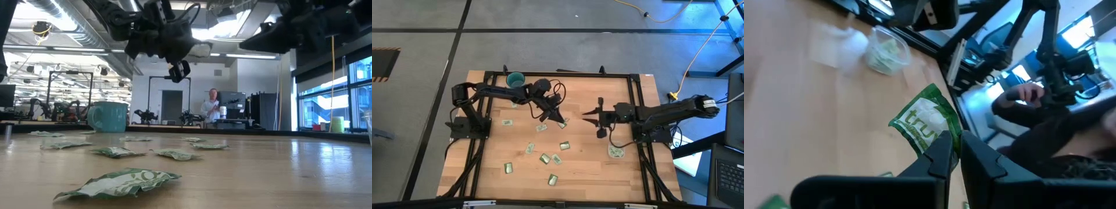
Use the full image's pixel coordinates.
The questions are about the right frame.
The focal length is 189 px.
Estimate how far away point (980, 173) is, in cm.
6.7
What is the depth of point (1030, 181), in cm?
3.9
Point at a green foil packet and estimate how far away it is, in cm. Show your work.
Position in the image: (925, 123)
Edge pixels: (914, 151), (955, 112)
Size in the image = sqrt((955 - 914)**2 + (151 - 112)**2) = 57 px
True size ~ 3.3 cm
Distance from the camera = focal length * true size / size in the image = 189 * 3.3 / 57 = 10.9 cm
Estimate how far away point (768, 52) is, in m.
0.25
